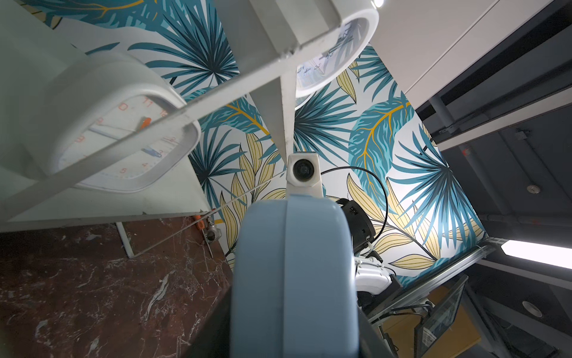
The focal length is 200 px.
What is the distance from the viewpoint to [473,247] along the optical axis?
0.780 meters

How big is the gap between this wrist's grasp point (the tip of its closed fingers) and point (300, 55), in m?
0.107

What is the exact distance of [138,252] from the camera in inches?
15.18

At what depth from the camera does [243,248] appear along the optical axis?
0.237 ft

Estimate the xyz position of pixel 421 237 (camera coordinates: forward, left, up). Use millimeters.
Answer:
(784, -534, -218)

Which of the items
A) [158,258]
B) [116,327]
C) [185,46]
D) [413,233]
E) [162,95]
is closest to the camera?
[162,95]

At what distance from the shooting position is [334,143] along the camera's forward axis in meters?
0.829

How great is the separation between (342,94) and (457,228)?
2.233ft

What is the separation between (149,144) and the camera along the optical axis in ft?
0.317

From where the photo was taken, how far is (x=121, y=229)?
37.2 centimetres

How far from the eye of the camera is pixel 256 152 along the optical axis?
84.2cm

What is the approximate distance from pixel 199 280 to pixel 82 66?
0.525 m

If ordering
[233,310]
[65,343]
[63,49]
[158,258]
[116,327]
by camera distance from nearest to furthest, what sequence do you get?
[233,310]
[63,49]
[65,343]
[116,327]
[158,258]

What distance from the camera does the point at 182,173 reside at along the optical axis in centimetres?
33.0

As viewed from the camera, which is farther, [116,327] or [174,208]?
[116,327]

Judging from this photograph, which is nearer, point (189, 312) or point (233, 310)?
point (233, 310)

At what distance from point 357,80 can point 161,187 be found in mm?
865

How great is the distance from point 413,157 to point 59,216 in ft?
3.153

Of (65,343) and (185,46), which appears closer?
(65,343)

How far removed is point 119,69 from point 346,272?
16.2 cm

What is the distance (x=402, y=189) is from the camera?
2.627ft

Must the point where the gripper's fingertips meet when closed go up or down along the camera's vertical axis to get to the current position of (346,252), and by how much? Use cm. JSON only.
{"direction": "up", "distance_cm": 2.6}

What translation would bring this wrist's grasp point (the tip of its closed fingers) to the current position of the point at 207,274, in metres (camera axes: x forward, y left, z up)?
(0.483, 0.227, -0.209)

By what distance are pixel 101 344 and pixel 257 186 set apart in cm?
59.7

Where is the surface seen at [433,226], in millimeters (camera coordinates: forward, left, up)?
(788, -583, -179)

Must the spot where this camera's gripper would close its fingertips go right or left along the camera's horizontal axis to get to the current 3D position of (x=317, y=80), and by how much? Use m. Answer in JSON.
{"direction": "right", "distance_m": 0.032}

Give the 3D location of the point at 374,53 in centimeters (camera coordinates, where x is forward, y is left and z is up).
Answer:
(88.0, -39.0, 51.3)
